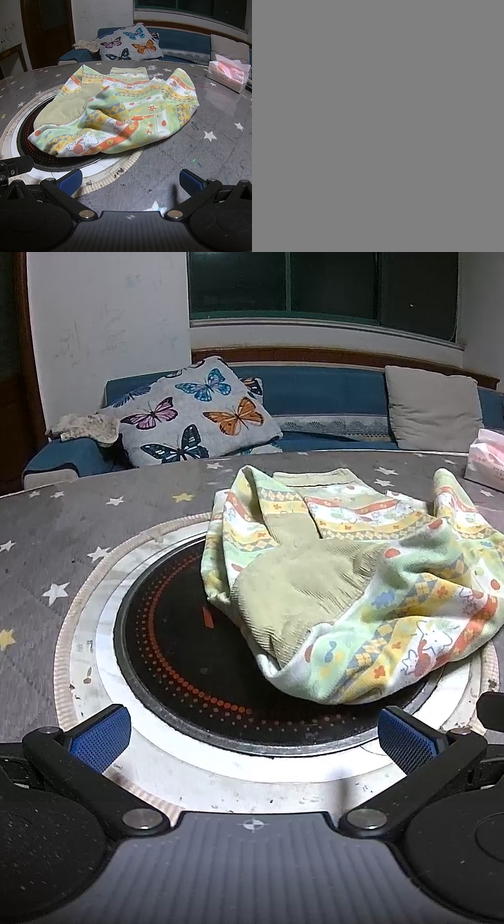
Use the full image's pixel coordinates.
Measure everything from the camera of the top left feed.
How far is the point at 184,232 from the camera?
0.134ft

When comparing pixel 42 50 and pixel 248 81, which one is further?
pixel 42 50

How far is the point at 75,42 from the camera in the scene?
1.724 metres

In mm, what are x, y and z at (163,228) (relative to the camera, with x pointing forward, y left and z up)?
(45, -14, -38)

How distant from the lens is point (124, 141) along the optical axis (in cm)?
18.2

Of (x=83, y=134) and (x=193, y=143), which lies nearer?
(x=83, y=134)

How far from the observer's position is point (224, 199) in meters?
0.073

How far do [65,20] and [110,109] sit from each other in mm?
2220

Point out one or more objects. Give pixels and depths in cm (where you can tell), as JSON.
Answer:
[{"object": "tissue pack", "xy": [229, 75], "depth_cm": 33.1}, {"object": "garment", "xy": [118, 111], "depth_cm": 18.5}, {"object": "round hob", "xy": [29, 143]}, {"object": "table", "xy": [211, 155], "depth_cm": 18.7}]

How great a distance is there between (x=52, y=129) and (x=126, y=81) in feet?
0.689

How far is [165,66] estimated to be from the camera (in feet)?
1.495

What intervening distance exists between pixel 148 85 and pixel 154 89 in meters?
0.031

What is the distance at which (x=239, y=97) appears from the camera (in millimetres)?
315

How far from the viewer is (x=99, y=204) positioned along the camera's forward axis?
147 millimetres

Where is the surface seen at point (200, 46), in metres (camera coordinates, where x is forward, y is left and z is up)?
(1.458, -0.883, 0.976)

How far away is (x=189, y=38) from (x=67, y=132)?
181.2 centimetres

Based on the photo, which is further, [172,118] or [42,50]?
[42,50]

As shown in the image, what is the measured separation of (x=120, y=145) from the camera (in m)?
0.181
